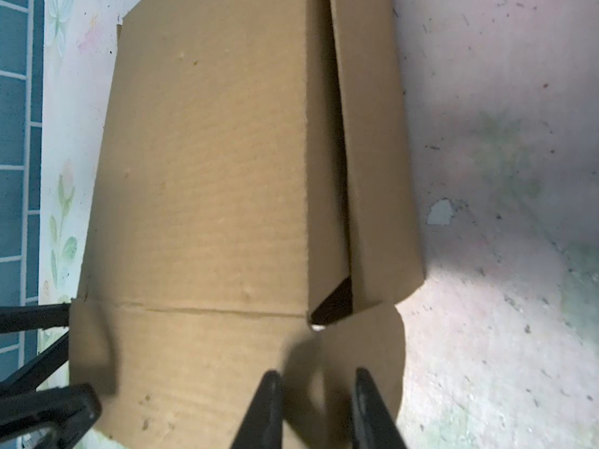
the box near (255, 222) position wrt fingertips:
0.6 inches to the left, then 1.0 inches up, then 1.3 inches forward
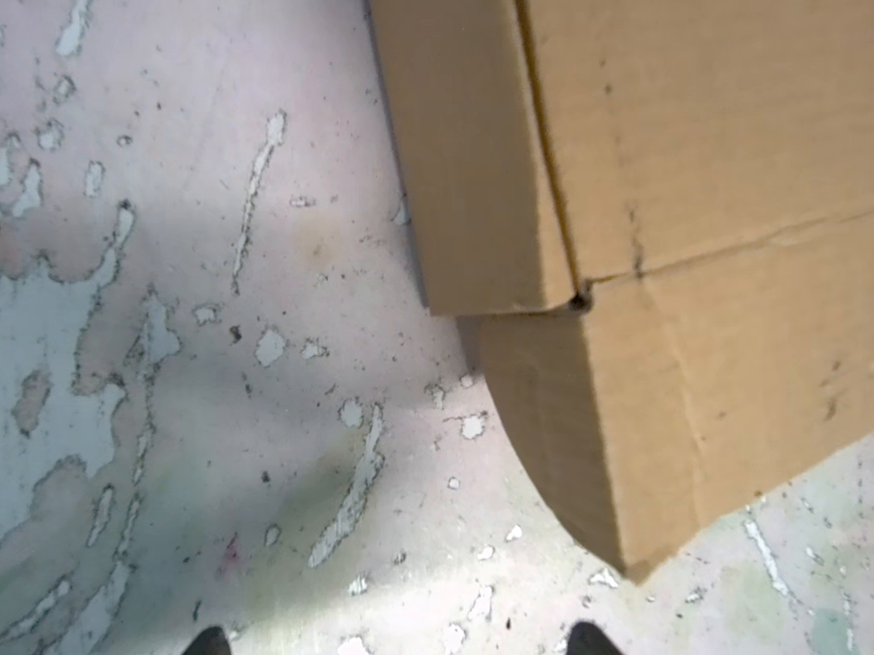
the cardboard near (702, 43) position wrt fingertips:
2.2 inches to the right, then 3.6 inches up, then 1.7 inches forward
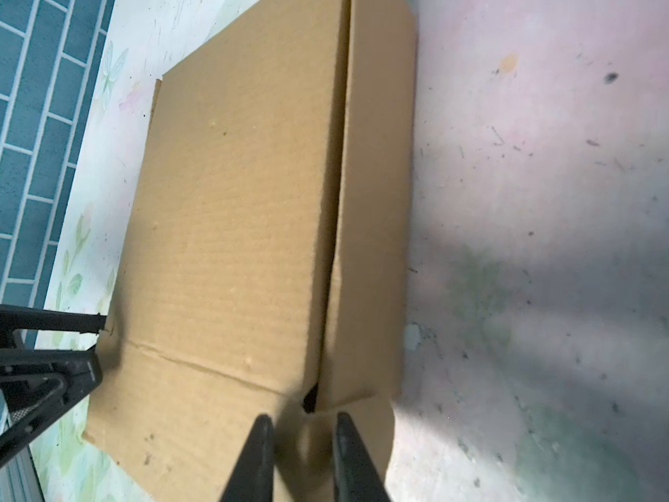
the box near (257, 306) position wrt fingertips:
0.5 inches to the left, then 0.8 inches up, then 1.1 inches forward
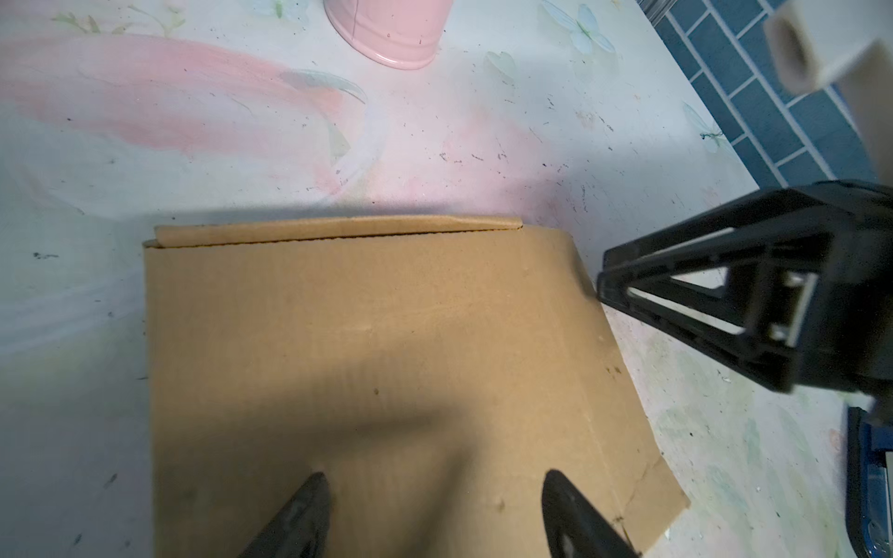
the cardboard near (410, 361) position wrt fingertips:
0.3 inches to the left, then 0.7 inches up, then 1.4 inches forward
